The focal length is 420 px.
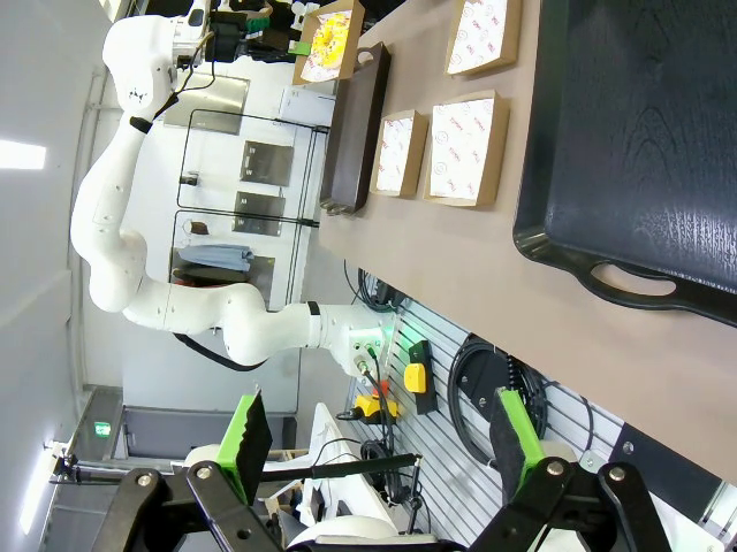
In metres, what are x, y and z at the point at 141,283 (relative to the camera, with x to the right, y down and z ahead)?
(-0.490, -0.004, 0.787)

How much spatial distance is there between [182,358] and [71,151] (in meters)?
2.39

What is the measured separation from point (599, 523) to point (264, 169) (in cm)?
422.5

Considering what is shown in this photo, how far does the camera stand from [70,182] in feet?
9.87

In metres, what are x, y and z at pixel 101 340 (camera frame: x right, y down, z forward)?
(-2.866, 0.585, 3.737)

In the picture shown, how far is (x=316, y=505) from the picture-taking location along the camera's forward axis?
1.18 m

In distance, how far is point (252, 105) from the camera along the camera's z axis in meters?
3.77

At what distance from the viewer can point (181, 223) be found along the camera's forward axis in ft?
12.43

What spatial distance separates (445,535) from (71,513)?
9.903ft

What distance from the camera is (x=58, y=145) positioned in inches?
101.45

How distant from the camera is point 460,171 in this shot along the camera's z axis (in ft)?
1.75

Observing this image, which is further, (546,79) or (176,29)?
(176,29)

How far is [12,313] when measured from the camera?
82.88 inches

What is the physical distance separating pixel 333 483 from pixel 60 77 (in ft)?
11.04

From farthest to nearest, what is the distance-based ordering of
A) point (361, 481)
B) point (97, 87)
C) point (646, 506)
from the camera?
point (97, 87), point (361, 481), point (646, 506)

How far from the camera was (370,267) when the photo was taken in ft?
2.62

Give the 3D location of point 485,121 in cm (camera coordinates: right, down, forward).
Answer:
(13.7, -20.2, 47.5)

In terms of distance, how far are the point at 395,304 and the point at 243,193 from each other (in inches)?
133.19

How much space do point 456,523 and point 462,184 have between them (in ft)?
2.00

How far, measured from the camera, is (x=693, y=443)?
8.97 inches

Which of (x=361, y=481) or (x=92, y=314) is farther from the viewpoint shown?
(x=92, y=314)

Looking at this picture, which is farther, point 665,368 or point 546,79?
point 546,79

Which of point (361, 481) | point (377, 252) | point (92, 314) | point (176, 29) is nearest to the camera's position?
point (176, 29)
